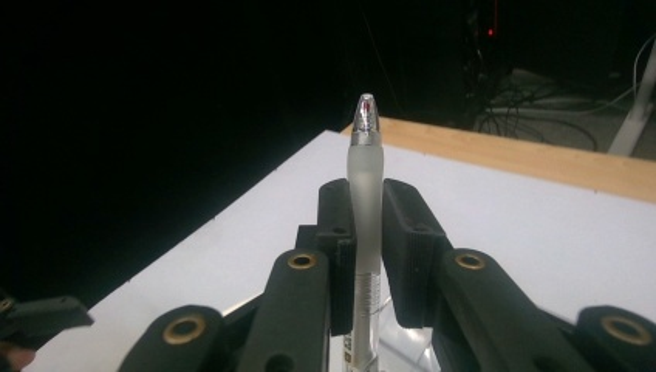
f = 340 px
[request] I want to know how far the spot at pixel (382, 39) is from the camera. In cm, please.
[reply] Roughly 142.6 centimeters
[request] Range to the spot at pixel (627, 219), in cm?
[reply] Roughly 31.5 centimeters
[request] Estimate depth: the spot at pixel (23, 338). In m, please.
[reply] Roughly 0.216 meters
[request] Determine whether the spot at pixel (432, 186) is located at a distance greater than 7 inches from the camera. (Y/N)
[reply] Y
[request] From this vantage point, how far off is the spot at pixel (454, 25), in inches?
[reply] Roughly 55.3 inches
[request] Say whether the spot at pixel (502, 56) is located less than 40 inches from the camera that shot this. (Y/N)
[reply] N
